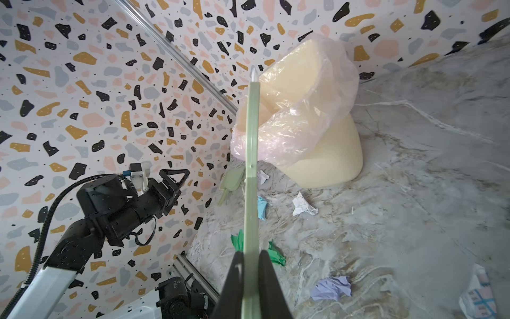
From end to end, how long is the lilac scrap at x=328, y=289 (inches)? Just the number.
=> 3.3
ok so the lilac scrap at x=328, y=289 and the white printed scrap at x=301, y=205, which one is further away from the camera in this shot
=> white printed scrap
